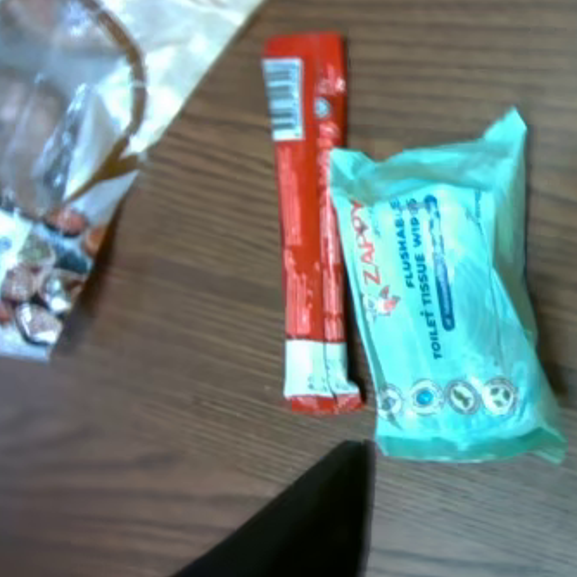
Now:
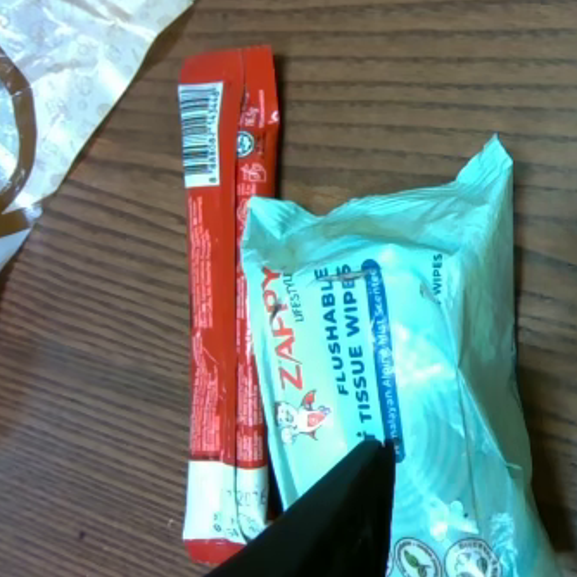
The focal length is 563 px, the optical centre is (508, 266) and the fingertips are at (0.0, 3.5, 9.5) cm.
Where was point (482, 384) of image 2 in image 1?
[507, 279]
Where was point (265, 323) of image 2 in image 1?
[352, 239]
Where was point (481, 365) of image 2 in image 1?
[505, 266]
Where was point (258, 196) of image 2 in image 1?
[336, 147]
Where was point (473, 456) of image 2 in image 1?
[501, 326]
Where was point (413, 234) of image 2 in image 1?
[456, 176]
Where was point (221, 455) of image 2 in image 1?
[312, 335]
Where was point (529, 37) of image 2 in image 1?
[536, 33]
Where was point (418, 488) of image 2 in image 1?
[463, 347]
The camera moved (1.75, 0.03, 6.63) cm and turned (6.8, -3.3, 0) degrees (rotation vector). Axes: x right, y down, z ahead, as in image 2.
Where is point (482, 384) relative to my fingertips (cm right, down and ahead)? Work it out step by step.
In image 1: (507, 279)
Lens distortion: small
With the camera's turn undone = (507, 279) rotated by (-6.8, 3.3, 0) degrees = (540, 346)
Shift in x = 540 - 482 = 58 px
Pixels from centre = 540 - 508 = 32 px
Depth = (focal length · move right - pixels from centre · move ahead) / shift = (563 · 1.75 - 32 · 6.63) / 58 = (985.25 - 212.16) / 58 = 773.09 / 58 = 13.3 cm
Right of the camera = (x - centre x) · depth / focal length = (482 - 508) · 13.3 / 563 = -0.6 cm
Down from the camera = (y - centre y) · depth / focal length = (384 - 266) · 13.3 / 563 = 2.8 cm
From the fingertips = (right, down, depth) - fingertips = (-0.6, 2.8, 13.3) - (0.0, 3.5, 9.5) = (-0.6, -0.7, 3.8) cm
Would closing now pinch that exact spot? no
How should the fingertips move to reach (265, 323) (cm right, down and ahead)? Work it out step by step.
In image 1: (352, 239)
Lens distortion: small
With the camera's turn undone = (352, 239) rotated by (-6.8, 3.3, 0) degrees = (386, 306)
Shift in x = 386 - 265 = 121 px
Pixels from centre = 386 - 508 = -122 px
Depth = (focal length · move right - pixels from centre · move ahead) / shift = (563 · 1.75 - (-122) · 6.63) / 121 = (985.25 - (-808.86)) / 121 = 1794.11 / 121 = 14.8 cm
Right of the camera = (x - centre x) · depth / focal length = (265 - 508) · 14.8 / 563 = -6.4 cm
Down from the camera = (y - centre y) · depth / focal length = (323 - 266) · 14.8 / 563 = 1.5 cm
From the fingertips = (right, down, depth) - fingertips = (-6.4, 1.5, 14.8) - (0.0, 3.5, 9.5) = (-6.4, -2.0, 5.3) cm
Would closing now pinch that exact spot? no
